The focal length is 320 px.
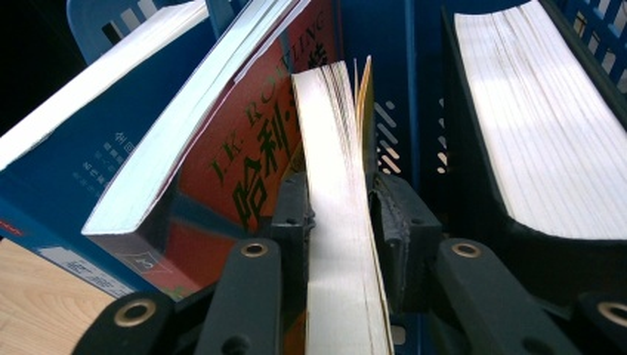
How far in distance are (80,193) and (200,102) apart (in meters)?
0.071

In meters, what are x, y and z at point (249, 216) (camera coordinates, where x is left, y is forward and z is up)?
(0.018, 0.093, -0.011)

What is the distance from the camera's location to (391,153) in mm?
293

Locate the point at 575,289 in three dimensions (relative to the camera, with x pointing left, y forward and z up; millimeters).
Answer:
(-60, 72, -25)

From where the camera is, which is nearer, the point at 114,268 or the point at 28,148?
the point at 28,148

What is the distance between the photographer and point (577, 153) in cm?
9.2

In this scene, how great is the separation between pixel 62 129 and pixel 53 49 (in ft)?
5.020

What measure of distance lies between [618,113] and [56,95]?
0.725 feet

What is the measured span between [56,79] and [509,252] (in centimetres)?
169.6

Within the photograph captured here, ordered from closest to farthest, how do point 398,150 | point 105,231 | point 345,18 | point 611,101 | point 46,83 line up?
point 105,231 → point 611,101 → point 345,18 → point 398,150 → point 46,83

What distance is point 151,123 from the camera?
155 mm

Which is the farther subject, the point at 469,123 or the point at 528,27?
the point at 528,27

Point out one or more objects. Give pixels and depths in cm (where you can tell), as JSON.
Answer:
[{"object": "dark cover", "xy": [540, 124], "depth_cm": 10.4}, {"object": "thin yellow-covered paperback book", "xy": [340, 222]}, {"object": "blue-covered book", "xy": [65, 178], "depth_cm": 12.2}]

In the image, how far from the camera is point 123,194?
0.252 ft

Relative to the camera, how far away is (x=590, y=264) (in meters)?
0.078

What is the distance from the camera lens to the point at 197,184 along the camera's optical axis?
8.7 centimetres

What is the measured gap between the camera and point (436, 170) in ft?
0.967

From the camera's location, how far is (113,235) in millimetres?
70
